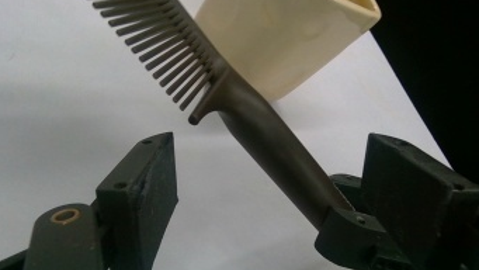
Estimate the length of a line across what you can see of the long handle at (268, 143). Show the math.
Real span ≈ 7.1 cm
Edge pixels: (209, 93), (343, 207)
Apparent span = sqrt((343 - 209)^2 + (207 - 93)^2) = 176 px
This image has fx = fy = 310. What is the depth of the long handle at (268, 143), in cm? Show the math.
Depth = focal length * real span / apparent span = 310 * 7.1 / 176 = 12.5 cm
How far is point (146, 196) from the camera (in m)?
0.075
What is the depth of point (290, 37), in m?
0.187
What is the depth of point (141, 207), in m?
0.072
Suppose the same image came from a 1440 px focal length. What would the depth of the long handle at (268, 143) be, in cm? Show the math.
Depth = focal length * real span / apparent span = 1440 * 7.1 / 176 = 58.1 cm
